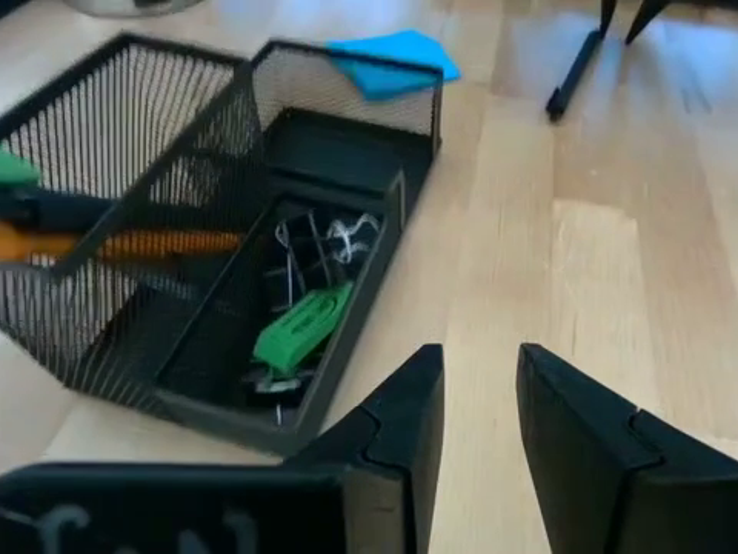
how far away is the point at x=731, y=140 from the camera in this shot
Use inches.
12.2 inches
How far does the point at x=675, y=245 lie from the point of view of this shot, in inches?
9.9 inches
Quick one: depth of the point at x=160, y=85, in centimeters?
20.2 centimeters
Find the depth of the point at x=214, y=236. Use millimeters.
192 millimeters
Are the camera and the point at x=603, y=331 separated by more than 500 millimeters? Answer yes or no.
No
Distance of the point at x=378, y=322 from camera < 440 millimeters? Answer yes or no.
Yes
